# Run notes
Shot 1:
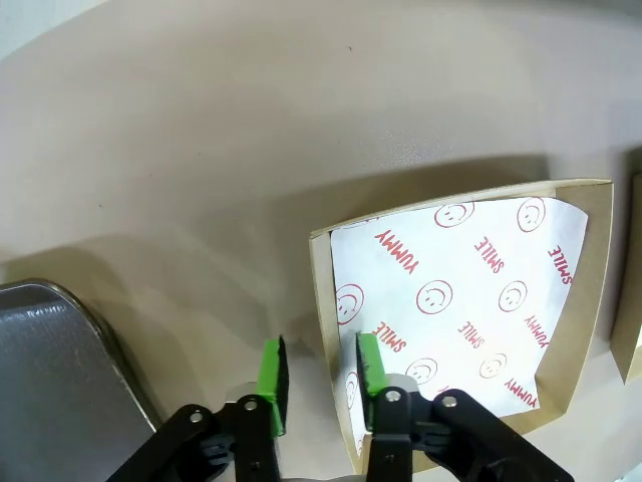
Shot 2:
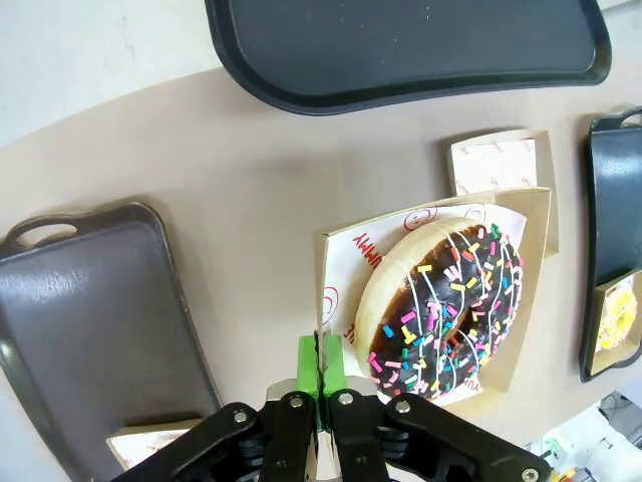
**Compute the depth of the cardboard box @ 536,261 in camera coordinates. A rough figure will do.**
178 millimeters

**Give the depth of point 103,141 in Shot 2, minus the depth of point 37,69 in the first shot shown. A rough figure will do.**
189 millimeters

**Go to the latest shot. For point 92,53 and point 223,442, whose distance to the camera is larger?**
Point 92,53

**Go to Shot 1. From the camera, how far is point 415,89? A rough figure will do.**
130 millimeters

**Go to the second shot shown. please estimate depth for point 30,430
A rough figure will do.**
350 millimeters

